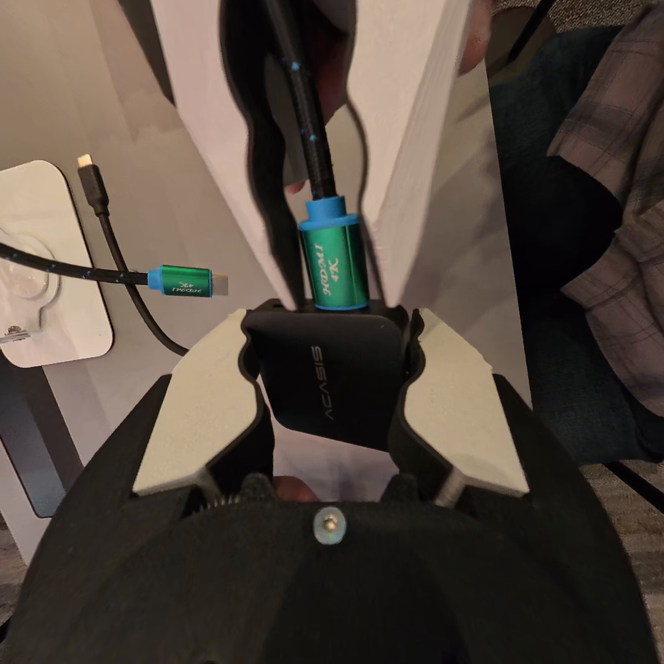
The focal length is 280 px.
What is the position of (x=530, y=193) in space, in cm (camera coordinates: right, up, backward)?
(20.1, 14.0, -28.2)

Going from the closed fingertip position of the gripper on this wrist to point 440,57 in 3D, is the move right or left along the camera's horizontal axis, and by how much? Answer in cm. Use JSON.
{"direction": "right", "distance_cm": 2.1}

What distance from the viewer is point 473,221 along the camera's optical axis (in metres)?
0.27

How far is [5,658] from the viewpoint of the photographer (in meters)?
0.04

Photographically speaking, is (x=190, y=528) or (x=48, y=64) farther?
(x=48, y=64)

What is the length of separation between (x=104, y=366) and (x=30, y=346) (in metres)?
0.10

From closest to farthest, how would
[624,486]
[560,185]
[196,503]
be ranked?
1. [196,503]
2. [560,185]
3. [624,486]

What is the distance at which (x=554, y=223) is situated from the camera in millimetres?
284

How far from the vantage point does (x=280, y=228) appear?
8.2 centimetres

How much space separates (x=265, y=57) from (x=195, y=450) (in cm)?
10.8

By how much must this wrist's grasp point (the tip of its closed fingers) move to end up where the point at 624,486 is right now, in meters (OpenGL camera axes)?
(1.026, -0.554, -0.836)

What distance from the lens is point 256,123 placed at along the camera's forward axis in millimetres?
71

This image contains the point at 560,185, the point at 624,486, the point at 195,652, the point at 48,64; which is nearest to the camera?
the point at 195,652

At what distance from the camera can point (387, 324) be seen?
8.5 centimetres

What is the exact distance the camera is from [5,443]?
402 millimetres

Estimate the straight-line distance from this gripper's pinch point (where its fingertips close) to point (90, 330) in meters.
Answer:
0.36

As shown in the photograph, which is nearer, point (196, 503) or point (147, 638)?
point (147, 638)

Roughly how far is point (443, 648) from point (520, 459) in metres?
0.04

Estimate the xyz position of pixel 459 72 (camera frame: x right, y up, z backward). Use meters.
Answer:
(0.041, 0.084, -0.090)

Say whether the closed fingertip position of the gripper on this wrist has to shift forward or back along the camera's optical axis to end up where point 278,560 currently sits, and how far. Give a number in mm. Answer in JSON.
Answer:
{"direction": "back", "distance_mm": 98}

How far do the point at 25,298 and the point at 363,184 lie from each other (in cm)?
46.8

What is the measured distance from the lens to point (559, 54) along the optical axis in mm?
267

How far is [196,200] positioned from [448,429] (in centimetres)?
33.1

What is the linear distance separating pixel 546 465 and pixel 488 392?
0.073 feet

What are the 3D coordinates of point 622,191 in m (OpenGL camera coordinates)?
(0.251, 0.121, -0.240)

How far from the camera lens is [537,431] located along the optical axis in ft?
0.23

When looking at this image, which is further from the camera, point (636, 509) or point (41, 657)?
point (636, 509)
